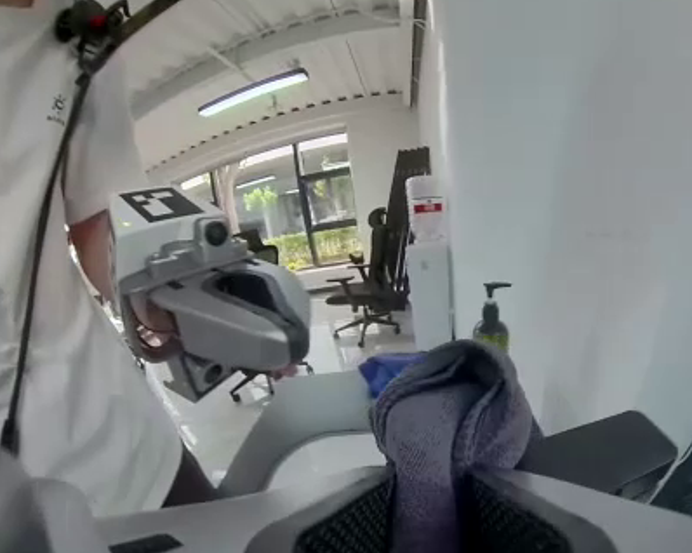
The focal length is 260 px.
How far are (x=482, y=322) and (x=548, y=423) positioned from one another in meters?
0.294

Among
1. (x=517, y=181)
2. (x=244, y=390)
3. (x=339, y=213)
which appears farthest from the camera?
(x=339, y=213)

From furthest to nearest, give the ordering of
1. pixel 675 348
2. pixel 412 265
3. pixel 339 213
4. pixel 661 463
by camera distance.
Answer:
pixel 339 213
pixel 412 265
pixel 675 348
pixel 661 463

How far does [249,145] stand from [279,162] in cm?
54.3

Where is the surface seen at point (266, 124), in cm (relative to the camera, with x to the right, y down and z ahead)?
(-130.1, -234.1, 412.7)

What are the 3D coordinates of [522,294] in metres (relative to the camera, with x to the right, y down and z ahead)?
(0.402, 0.027, 0.517)

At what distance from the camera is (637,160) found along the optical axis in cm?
16.7

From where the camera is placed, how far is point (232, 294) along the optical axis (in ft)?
0.642

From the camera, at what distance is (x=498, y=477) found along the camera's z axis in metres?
0.063

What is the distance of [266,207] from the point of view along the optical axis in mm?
4825

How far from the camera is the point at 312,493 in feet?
0.229

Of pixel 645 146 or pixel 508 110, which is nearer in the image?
pixel 645 146

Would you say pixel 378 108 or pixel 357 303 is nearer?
pixel 357 303

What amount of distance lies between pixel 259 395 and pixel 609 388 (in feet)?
7.204

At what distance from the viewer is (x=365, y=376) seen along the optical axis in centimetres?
45.8

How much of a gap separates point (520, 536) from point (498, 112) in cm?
82.4

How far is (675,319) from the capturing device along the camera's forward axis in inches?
5.00

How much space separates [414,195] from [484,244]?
0.995m

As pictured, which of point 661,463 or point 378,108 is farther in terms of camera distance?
point 378,108

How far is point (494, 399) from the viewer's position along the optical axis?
3.27 inches

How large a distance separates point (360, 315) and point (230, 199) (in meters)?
3.534

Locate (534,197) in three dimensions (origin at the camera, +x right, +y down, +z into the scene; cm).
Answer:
(35.5, -17.8, 43.6)

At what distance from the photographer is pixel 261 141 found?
13.933 ft
